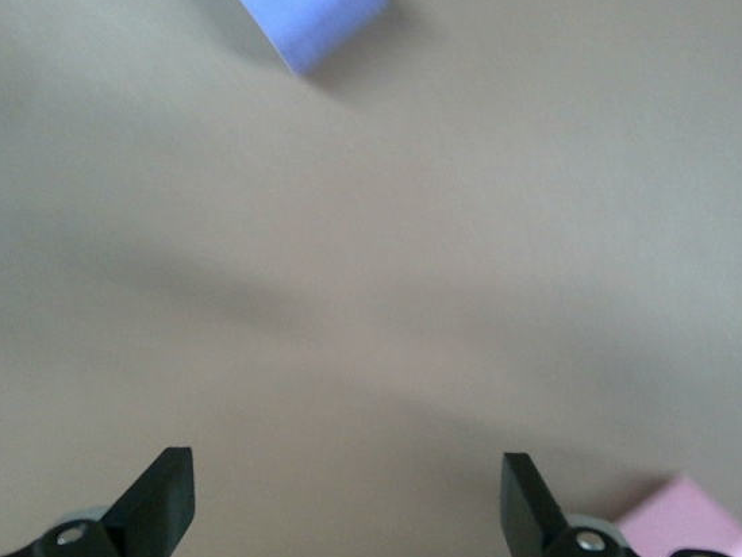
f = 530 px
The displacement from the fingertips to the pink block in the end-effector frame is 19 centimetres right, 9 centimetres down and 14 centimetres forward.
